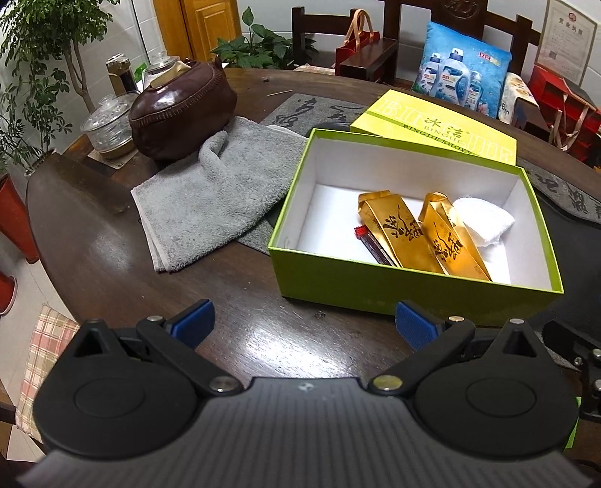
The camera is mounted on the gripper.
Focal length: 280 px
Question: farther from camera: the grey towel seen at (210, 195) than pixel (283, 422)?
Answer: Yes

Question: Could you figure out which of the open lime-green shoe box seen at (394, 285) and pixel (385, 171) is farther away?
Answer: Pixel (385, 171)

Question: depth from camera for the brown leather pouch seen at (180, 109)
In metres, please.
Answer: 0.369 metres

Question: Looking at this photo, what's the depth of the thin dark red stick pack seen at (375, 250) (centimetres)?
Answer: 31.6 centimetres

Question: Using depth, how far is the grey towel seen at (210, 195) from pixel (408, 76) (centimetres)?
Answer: 134.5 centimetres

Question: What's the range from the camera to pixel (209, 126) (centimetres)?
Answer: 43.3 centimetres

